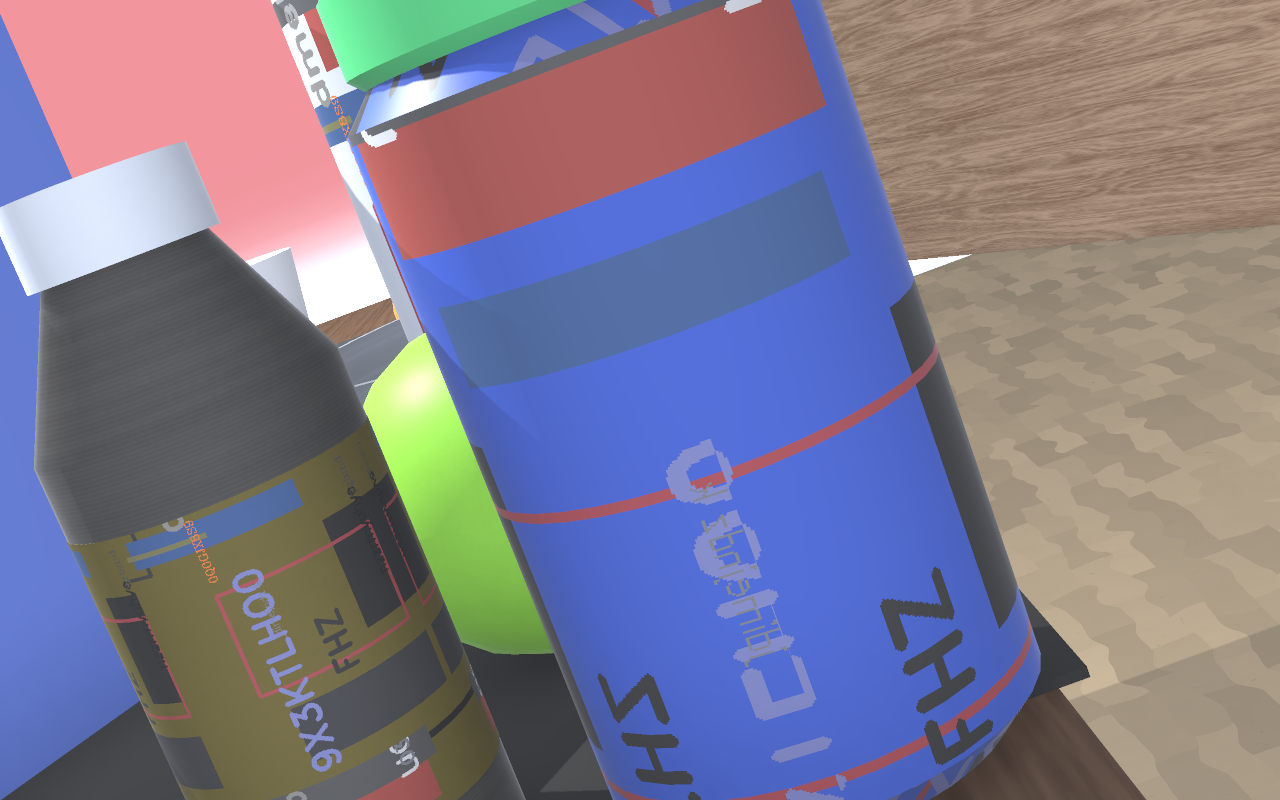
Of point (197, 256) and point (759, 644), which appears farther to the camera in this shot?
point (197, 256)

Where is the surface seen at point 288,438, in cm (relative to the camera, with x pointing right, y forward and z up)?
(-5.0, 23.4, -0.6)

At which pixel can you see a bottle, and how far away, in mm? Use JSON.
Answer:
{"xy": [236, 509], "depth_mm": 230}

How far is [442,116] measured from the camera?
204 millimetres

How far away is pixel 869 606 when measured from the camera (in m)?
0.215

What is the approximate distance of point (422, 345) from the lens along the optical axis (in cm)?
32.5

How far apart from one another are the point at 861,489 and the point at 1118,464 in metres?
2.634

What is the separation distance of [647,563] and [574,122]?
0.190 ft

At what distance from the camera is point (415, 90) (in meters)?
0.208

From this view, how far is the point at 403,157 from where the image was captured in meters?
0.211

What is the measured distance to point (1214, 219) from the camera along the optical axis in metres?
4.081

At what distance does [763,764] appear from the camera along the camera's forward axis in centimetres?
21.8

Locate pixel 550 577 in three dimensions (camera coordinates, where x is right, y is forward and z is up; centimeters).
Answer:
(-1.2, 22.7, -2.5)

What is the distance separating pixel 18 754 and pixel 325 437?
20.0 centimetres

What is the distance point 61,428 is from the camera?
0.763ft

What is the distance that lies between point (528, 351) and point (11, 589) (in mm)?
239

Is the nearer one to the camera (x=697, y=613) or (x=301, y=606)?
(x=697, y=613)

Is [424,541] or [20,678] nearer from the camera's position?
[424,541]
